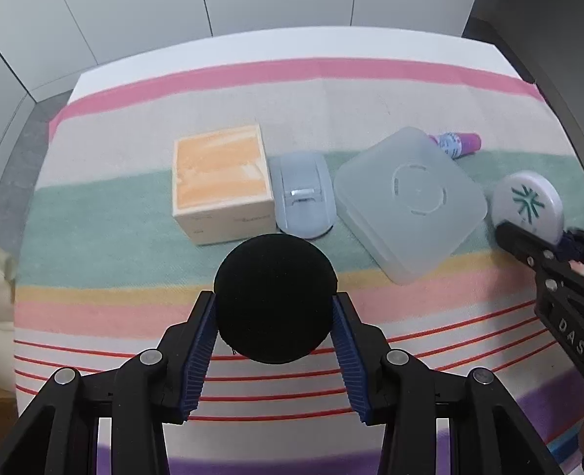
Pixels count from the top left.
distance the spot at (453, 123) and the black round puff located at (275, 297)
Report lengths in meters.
0.215m
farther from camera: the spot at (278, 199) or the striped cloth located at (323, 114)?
the striped cloth located at (323, 114)
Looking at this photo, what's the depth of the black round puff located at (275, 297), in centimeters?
11.7cm
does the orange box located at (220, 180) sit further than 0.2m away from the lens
no
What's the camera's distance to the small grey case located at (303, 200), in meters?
0.179m
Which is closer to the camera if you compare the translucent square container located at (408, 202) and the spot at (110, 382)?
the spot at (110, 382)
